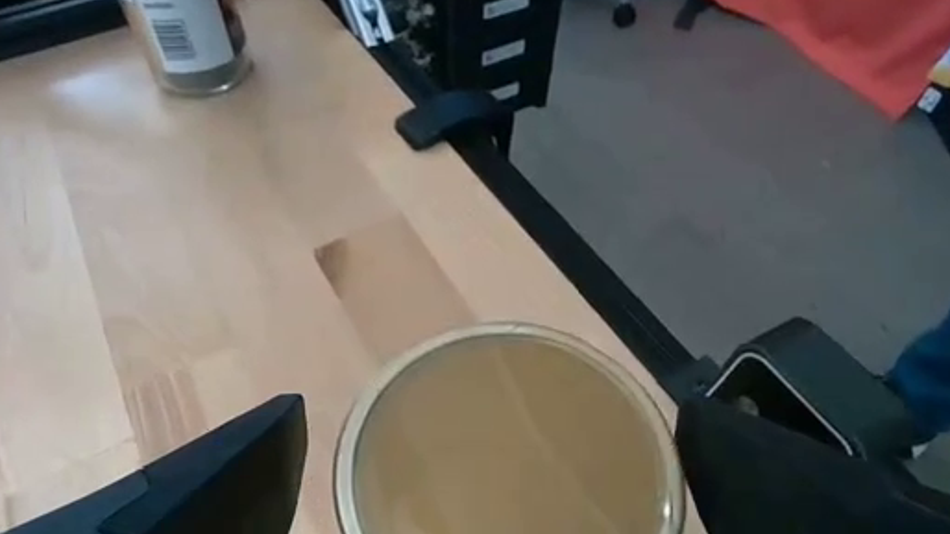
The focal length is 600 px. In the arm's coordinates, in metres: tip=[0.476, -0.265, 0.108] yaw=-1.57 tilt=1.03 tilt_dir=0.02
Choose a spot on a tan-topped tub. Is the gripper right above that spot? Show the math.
Tan-topped tub: pixel (507, 477)
Going straight down, the gripper lands at: (490, 429)
Error right in the image ≈ 0.002 m
Error up in the image ≈ -0.011 m
Image right, in the arm's axes = (cos(yaw), sin(yaw)) = (cos(-1.57), sin(-1.57)) = (0.001, -1.000)
Image up, in the arm's axes = (-sin(yaw), cos(yaw)) = (1.000, 0.001)
Move = error right · image right + error up · image up = 0.002 · (0.001, -1.000) + (-0.011) · (1.000, 0.001) = (-0.011, -0.002) m
New position = tip + move = (0.476, -0.265) + (-0.011, -0.002) = (0.465, -0.267) m
Distance to move = √((-0.011)² + (-0.002)²) = 0.011 m
Lined up (within 0.02 m)? 0.011 < 0.02, so yes
